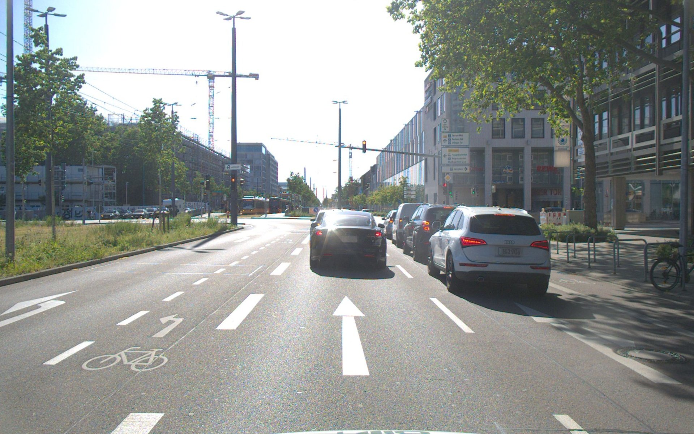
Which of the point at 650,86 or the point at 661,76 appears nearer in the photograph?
the point at 661,76

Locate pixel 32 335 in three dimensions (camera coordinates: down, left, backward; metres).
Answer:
(1.33, 3.66, -6.68)

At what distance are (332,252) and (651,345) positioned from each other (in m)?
8.48

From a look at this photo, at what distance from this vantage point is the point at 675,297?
11398 millimetres

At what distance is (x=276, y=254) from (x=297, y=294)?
28.8 ft

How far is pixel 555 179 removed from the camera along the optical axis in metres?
79.5

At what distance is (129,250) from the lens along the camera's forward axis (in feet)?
57.8

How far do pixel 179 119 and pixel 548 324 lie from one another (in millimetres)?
22142

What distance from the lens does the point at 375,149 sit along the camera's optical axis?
42.3 meters

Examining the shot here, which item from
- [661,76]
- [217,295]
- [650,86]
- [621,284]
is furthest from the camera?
[650,86]

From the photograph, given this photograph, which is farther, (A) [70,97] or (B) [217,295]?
(A) [70,97]

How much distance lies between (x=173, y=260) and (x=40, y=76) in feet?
19.6

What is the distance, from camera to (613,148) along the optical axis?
109 ft

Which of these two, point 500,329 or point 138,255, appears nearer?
point 500,329

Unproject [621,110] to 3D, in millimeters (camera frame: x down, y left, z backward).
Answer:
(-5844, -16024, -34817)

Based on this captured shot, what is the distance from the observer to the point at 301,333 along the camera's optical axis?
703 cm

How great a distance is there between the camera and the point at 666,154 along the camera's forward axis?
27872 mm

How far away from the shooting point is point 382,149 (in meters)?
42.3

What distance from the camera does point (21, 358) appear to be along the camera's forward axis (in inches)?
225

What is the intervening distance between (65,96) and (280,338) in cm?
1182

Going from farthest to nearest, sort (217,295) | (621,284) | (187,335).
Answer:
1. (621,284)
2. (217,295)
3. (187,335)

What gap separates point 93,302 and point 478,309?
5.94 metres

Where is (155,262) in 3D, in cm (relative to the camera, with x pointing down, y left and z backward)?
(124, 527, -1564)
